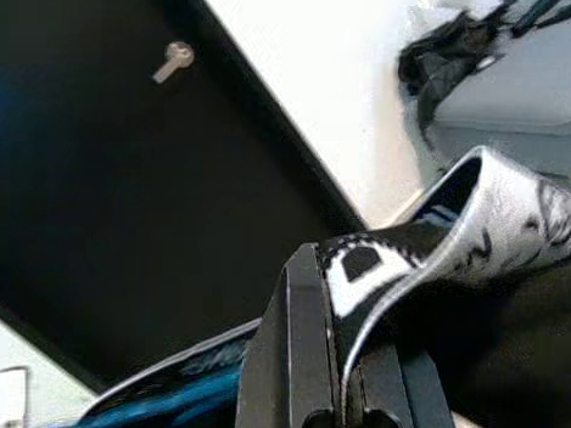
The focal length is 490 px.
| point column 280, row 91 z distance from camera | 116.2 centimeters. |
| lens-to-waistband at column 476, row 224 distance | 8.0 centimeters. |
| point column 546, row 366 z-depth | 10.2 centimeters. |
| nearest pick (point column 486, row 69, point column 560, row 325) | Point column 560, row 325. |
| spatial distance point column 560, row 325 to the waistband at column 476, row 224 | 3.9 centimeters. |
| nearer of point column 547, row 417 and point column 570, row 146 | Point column 547, row 417. |
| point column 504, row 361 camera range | 10.2 centimeters. |
